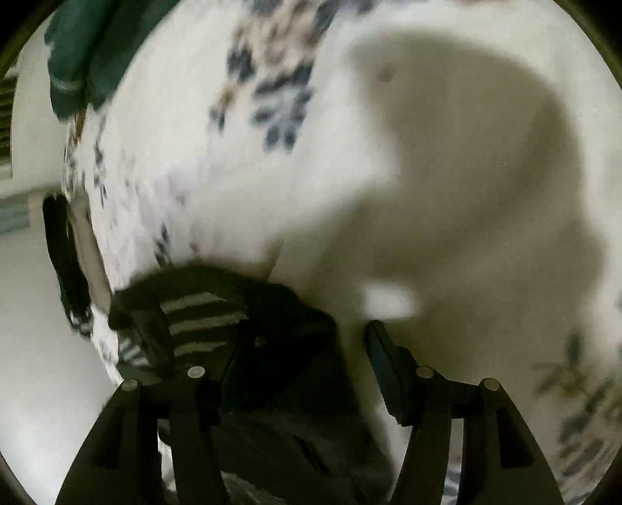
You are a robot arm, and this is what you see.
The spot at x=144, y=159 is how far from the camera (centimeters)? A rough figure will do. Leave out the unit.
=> 15
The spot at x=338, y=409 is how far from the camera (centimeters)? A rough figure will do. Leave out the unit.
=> 12
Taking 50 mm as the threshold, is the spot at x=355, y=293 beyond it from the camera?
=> yes
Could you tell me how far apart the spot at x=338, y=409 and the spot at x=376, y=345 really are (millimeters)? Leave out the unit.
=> 54
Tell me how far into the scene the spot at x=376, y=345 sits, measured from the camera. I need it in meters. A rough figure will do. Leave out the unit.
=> 0.09
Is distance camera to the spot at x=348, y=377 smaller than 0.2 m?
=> yes
